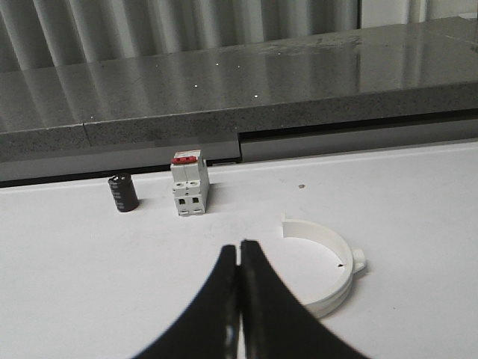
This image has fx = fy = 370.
Am I right that the small black cylinder @ <120, 183> is wider than 40 mm? No
Give me the longest visible dimension of the small black cylinder @ <120, 183>. My estimate is 52 mm.
Tell me how far into the scene the small black cylinder @ <120, 183> sits, measured from the camera. Maybe 489 mm.
